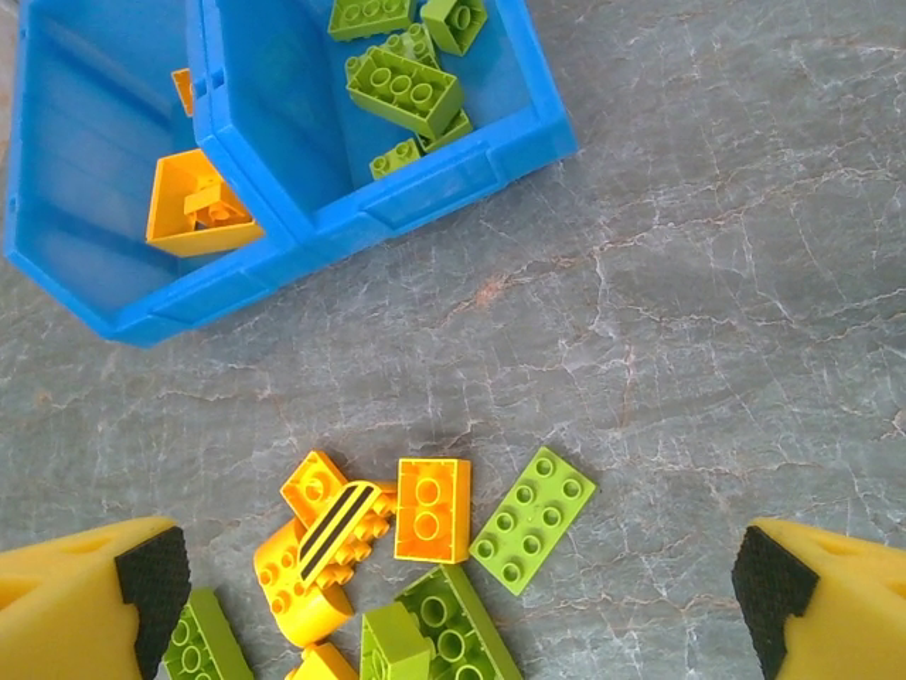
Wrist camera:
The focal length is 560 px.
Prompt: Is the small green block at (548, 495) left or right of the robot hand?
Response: Right.

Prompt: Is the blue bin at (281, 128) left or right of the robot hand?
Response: Left.

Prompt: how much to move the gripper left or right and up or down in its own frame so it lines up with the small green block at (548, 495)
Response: 4.2 cm right, 10.9 cm down.

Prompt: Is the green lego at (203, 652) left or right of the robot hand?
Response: Left.

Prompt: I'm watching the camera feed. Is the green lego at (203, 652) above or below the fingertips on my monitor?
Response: Below.

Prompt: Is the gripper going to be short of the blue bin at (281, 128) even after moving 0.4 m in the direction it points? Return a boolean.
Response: False

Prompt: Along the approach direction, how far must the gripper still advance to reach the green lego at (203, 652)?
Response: 12.5 cm.

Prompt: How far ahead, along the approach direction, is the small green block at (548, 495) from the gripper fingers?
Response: 13.3 cm.

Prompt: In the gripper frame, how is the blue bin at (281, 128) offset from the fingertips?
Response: 9.6 cm left, 4.3 cm up, 24.6 cm forward.

